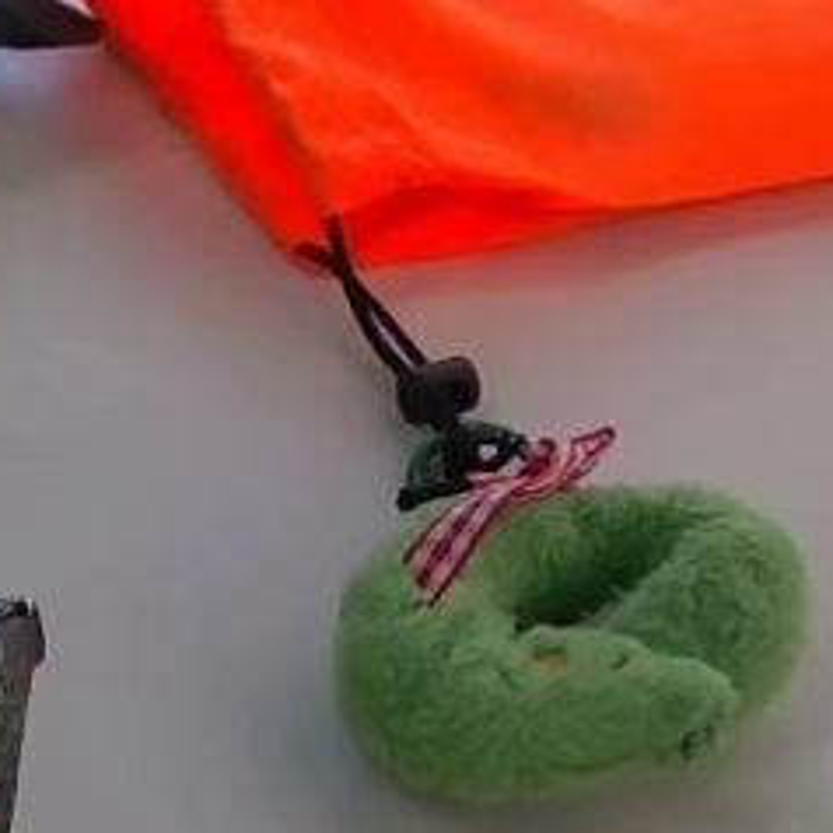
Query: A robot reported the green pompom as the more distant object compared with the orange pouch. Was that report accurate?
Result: No.
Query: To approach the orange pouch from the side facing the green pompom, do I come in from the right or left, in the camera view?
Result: Right.
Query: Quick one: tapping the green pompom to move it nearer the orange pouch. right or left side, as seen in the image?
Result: Right.
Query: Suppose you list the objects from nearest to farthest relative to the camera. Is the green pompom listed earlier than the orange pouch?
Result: Yes.
